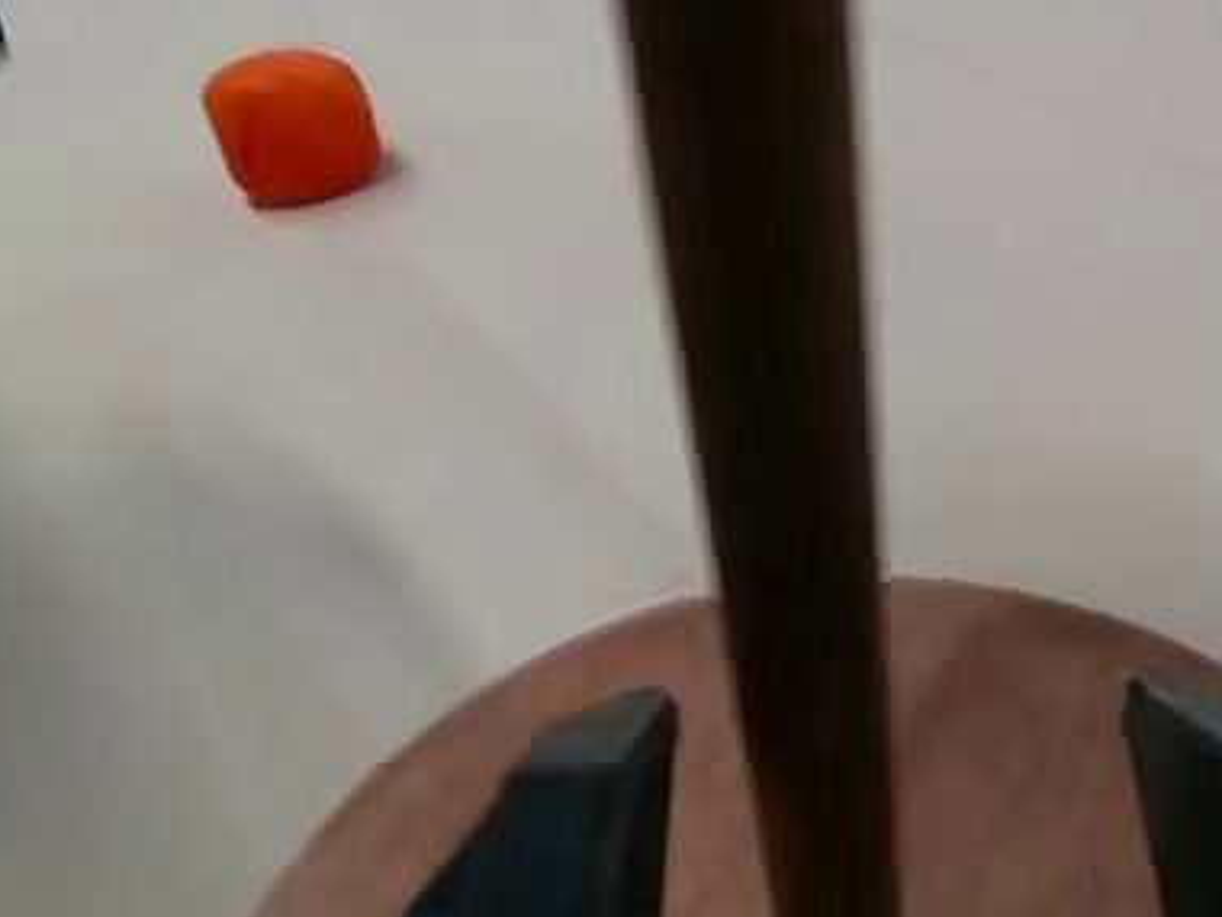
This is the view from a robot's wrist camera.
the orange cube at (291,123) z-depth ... 32.1 centimeters
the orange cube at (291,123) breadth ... 4.1 centimeters
